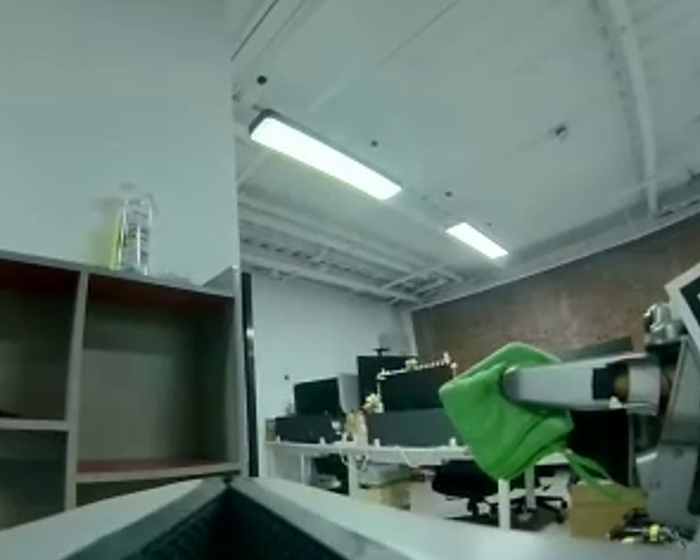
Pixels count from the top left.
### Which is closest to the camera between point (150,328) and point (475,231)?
point (150,328)

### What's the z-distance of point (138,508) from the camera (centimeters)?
about 7.2 centimetres

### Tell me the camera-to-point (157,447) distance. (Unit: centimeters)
about 50.2 centimetres

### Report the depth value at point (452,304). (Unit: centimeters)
about 555.5 centimetres

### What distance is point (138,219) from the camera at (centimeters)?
about 53.3 centimetres

